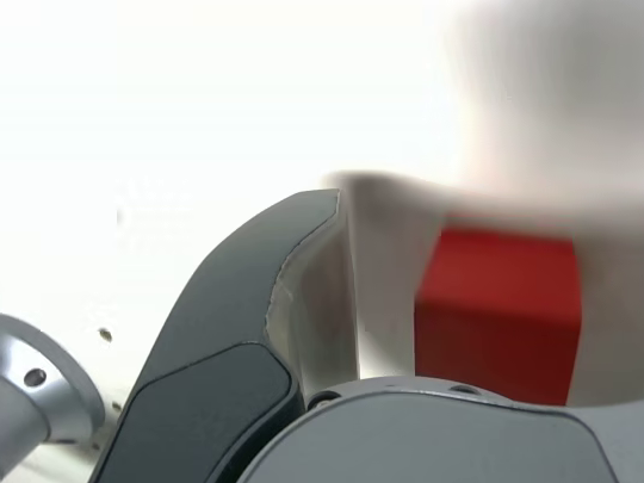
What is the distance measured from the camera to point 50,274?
253 millimetres

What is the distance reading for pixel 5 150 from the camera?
0.709 ft

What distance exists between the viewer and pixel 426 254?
158mm

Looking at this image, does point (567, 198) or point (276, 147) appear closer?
point (567, 198)

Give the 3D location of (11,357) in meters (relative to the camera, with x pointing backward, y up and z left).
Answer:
(-0.283, -0.069, 0.184)

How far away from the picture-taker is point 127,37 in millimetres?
161

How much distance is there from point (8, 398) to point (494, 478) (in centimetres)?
31.0

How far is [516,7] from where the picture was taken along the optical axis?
0.11 metres

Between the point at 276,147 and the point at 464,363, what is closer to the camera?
the point at 464,363

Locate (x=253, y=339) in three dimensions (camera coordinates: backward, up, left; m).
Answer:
(-0.076, -0.016, 0.011)

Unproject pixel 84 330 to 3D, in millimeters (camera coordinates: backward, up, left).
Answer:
(-269, -51, 135)

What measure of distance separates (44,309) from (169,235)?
0.412 feet

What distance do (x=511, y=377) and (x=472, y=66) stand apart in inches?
3.27

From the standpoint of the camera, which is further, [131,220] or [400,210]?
[131,220]

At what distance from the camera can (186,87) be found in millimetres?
162

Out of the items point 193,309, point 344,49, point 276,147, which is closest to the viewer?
point 193,309

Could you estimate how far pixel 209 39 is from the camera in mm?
149

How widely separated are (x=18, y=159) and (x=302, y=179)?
0.14m

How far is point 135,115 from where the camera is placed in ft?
0.58

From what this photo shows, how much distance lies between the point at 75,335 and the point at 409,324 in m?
0.20

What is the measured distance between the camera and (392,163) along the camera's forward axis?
146mm

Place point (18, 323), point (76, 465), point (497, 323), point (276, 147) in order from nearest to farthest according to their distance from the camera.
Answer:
1. point (497, 323)
2. point (276, 147)
3. point (18, 323)
4. point (76, 465)

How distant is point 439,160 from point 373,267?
48 mm
